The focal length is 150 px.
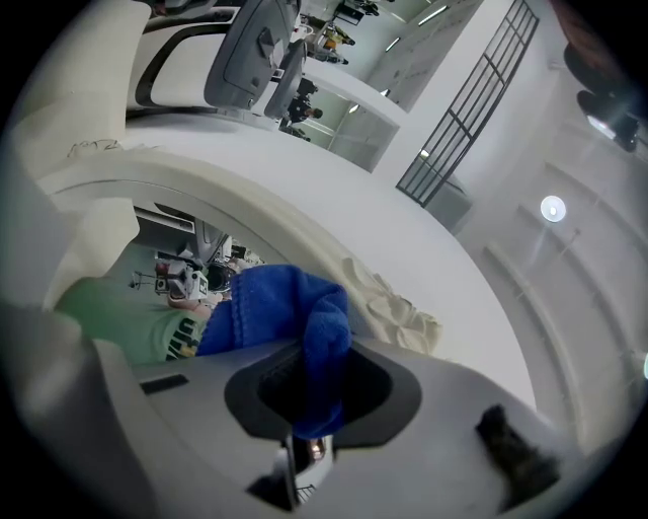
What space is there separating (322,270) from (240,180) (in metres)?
0.152

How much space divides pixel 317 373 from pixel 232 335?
0.066 meters

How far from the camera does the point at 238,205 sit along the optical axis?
0.155 meters

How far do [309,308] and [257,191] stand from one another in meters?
0.148

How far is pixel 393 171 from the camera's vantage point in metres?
2.031

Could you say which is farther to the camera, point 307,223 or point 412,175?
point 412,175

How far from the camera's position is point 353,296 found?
0.124 meters

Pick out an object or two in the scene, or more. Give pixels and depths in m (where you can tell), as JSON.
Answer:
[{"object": "cloth", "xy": [294, 314], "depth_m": 0.107}, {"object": "glass", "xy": [122, 254]}]

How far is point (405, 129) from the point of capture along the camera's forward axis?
1595 millimetres

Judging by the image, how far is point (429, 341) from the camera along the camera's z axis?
10.3cm

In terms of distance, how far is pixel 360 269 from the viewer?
0.466 ft

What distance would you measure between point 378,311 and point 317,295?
0.170 ft

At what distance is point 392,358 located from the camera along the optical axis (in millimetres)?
67

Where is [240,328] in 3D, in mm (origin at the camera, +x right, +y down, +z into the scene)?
(-61, 50, 96)

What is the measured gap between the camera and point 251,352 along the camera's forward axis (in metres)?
0.072

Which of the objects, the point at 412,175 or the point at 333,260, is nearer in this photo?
the point at 333,260

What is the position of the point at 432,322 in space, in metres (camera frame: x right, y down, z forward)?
(0.092, 0.055, 0.111)

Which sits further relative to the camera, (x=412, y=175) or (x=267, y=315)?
(x=412, y=175)
